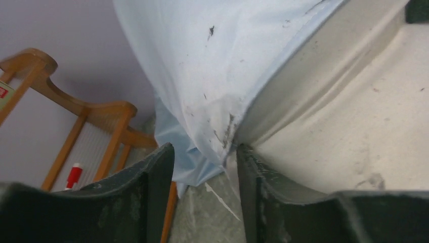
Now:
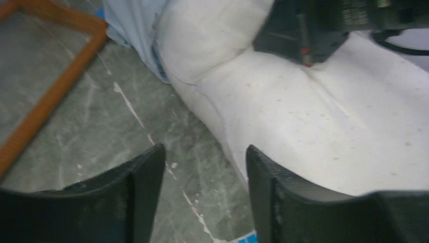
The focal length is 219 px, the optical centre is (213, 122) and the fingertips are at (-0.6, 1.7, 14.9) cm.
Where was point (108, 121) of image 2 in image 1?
[210, 221]
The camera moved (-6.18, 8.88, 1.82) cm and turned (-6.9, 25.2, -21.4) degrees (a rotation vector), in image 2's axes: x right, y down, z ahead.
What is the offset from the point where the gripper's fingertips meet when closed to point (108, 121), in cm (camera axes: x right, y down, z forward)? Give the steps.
Match in image 1: (210, 221)
Lens distortion: small
With the camera's turn undone = (210, 221) rotated by (6.9, -25.2, 21.4) degrees = (74, 175)
Disparity in y = 175 − 121 = 54 px
Pixels from centre = 175 − 122 = 53 px
Depth = (focal length × move down − pixels from centre × move ahead) / disparity = (219 × 8.88 − 53 × 1.82) / 54 = (1944.72 − 96.46) / 54 = 1848.26 / 54 = 34.2 cm
Right of the camera ≈ -16.6 cm
Down from the camera ≈ -0.2 cm
Offset = (right, down, depth) − fingertips = (-16.6, -0.2, 34.2) − (-0.6, 1.7, 14.9) = (-16.0, -1.9, 19.3) cm
Would the fingertips close on that exact spot? no
